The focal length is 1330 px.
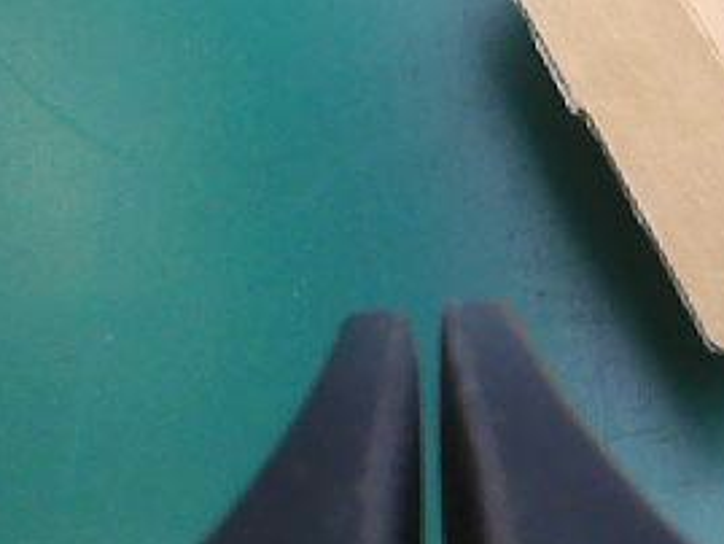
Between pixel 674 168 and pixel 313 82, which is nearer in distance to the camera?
pixel 674 168

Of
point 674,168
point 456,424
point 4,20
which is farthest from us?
point 4,20

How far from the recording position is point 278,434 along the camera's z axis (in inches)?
15.11

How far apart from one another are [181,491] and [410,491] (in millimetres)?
291

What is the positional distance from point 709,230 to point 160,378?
0.166 metres

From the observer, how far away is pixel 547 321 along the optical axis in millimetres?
375

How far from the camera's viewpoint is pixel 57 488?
395mm

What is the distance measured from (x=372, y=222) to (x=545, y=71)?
7.0 centimetres

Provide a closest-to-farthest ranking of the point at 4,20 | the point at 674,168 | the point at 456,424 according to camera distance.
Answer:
1. the point at 456,424
2. the point at 674,168
3. the point at 4,20

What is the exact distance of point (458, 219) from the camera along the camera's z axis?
1.281 feet

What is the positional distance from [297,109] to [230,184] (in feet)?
0.103

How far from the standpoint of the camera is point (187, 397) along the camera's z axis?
39.4 cm

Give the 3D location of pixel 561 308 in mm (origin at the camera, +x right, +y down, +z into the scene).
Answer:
(55, 10, 375)

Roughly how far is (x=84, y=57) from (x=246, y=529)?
0.375 m

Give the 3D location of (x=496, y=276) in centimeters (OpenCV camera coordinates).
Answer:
(3.8, 0.1, 38.2)

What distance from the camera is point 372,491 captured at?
0.292 ft

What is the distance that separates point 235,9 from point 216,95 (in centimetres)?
3.2

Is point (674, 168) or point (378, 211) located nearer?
point (674, 168)

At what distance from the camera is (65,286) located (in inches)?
16.33

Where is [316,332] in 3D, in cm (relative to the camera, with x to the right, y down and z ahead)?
(-1.3, 1.7, 39.1)

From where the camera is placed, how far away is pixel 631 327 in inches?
14.53

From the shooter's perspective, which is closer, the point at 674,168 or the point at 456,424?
the point at 456,424

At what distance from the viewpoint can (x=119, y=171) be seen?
42.4cm
